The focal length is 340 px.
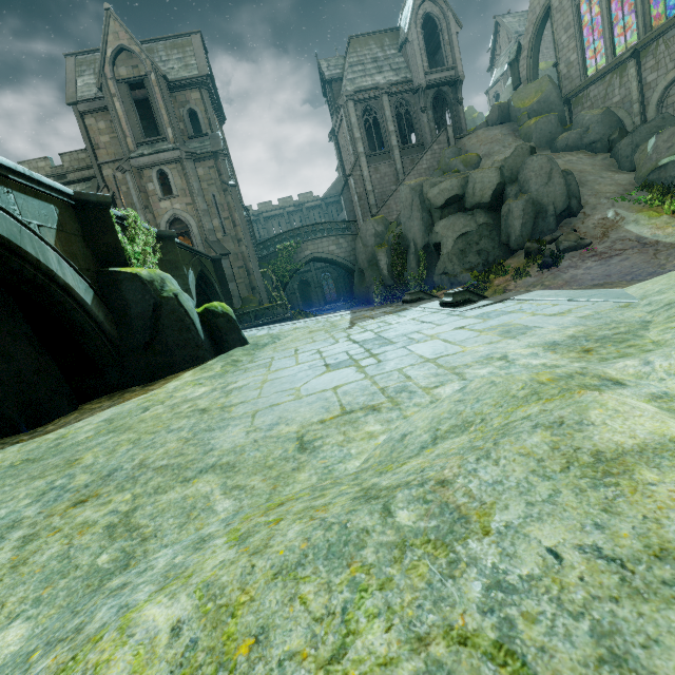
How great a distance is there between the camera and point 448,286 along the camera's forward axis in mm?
20188

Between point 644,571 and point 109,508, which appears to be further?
point 109,508

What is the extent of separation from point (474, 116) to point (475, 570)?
57754 millimetres

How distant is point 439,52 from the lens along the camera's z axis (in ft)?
108

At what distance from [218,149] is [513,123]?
2340 cm

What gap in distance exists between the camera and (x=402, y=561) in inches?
41.8

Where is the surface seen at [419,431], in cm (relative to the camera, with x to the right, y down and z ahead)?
(54, 62, 222)

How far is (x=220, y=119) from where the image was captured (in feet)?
99.1

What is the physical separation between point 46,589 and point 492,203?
75.4 feet

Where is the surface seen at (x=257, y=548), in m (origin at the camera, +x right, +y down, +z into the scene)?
(-0.33, 0.88, 1.40)

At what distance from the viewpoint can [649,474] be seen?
101 cm

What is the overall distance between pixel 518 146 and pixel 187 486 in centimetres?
2266

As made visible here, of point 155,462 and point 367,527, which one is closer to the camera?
point 367,527

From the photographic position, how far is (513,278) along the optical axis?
16922 mm

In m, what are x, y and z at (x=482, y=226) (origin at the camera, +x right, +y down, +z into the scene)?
(8.65, -6.63, 20.12)

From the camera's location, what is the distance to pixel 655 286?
4.80m

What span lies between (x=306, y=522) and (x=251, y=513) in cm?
75

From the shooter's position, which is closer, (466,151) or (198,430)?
(198,430)

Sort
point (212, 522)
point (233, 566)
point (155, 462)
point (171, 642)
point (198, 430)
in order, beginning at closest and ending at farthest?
point (171, 642) < point (233, 566) < point (212, 522) < point (155, 462) < point (198, 430)

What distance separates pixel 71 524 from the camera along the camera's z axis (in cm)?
263

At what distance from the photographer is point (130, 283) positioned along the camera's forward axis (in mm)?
8547

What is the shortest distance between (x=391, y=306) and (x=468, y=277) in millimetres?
9899

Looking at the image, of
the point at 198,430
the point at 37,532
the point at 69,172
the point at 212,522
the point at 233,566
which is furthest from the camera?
the point at 69,172
